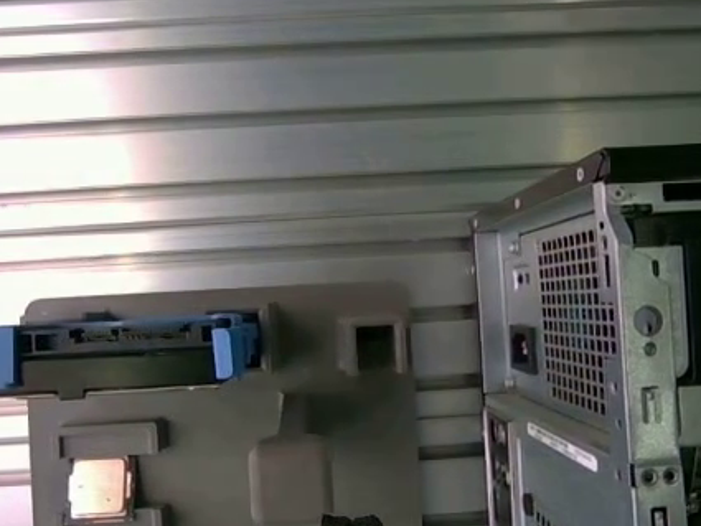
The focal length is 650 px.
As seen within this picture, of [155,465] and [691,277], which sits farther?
[155,465]

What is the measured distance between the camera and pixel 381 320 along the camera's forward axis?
0.33 m

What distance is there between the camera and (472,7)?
39.2cm

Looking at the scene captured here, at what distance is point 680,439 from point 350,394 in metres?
0.18

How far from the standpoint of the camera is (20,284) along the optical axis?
1.189ft

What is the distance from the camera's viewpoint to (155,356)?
215mm

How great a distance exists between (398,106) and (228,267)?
0.14 meters

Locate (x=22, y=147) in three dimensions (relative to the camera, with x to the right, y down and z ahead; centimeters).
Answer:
(-19.0, -6.7, 36.8)

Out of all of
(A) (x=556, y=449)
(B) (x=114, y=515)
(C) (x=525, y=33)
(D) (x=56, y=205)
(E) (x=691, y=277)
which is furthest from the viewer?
(C) (x=525, y=33)

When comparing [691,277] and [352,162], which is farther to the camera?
[352,162]

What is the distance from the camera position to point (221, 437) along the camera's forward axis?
14.11 inches

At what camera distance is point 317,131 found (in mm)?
381

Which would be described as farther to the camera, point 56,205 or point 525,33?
point 525,33

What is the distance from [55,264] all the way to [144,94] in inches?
4.35

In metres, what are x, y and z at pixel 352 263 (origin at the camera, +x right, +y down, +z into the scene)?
(0.001, 0.000, 0.377)

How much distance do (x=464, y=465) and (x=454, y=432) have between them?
0.02m

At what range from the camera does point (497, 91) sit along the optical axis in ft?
1.28

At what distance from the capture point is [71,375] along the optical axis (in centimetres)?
21.2

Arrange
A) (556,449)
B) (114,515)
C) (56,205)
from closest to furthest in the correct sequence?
(556,449)
(114,515)
(56,205)

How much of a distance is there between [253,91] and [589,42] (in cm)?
20.1

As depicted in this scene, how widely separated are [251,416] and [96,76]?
0.21 metres

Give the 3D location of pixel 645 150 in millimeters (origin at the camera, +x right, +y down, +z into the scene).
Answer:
(96, -36, 217)

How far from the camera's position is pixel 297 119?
1.247 ft
